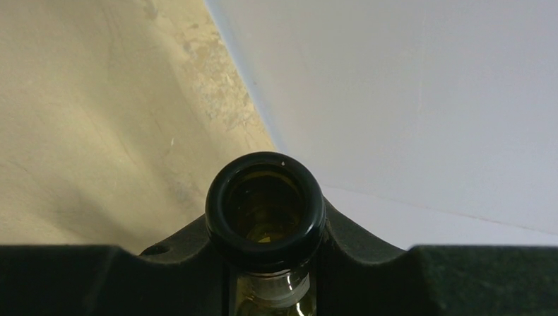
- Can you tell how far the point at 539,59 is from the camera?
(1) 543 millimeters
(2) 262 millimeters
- (2)
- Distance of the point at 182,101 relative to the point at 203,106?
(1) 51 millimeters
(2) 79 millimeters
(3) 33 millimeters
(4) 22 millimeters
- (3)
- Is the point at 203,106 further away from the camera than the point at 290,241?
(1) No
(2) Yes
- (2)
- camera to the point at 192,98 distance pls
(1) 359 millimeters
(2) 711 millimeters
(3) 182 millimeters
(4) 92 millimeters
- (1)
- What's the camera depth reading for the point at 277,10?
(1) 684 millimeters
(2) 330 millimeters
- (2)
